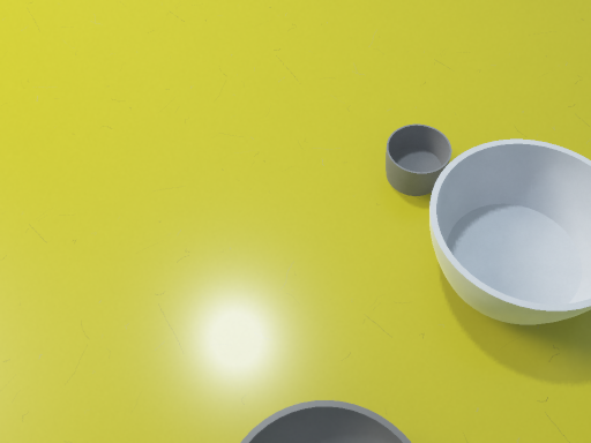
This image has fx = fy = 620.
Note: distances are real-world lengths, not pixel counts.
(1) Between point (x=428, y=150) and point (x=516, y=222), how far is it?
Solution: 0.073m
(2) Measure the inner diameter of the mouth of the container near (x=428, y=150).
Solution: 0.038m
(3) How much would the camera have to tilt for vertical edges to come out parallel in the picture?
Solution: 56°
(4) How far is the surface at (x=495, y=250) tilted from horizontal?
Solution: 0°
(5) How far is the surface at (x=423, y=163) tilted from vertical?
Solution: 90°
